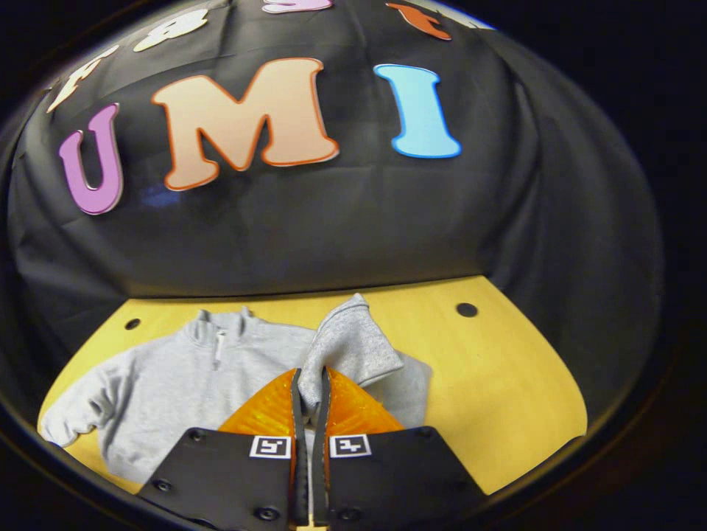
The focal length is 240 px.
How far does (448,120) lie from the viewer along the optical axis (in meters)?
0.42

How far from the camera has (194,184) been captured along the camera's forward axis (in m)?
0.38

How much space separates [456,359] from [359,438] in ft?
1.06

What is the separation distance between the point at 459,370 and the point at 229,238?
0.53 metres

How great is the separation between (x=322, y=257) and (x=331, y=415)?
18.29 inches

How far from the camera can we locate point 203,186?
39.5 centimetres

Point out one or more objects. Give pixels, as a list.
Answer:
- yellow counter (504, 383)
- grey garment (194, 383)

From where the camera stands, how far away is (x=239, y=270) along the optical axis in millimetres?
510

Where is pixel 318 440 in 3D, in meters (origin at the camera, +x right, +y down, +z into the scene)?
(-0.009, 0.074, 0.065)

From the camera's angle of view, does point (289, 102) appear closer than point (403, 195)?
Yes

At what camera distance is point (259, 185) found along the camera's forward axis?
0.43 m

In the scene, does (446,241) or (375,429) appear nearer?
(375,429)

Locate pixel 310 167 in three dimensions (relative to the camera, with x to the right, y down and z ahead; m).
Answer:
(-0.078, -0.223, 0.429)

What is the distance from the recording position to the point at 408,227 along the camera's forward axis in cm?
54.1

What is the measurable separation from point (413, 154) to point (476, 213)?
10.07 inches

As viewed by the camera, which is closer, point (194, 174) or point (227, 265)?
point (194, 174)

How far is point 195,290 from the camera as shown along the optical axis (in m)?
0.50

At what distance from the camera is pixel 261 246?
0.49 metres
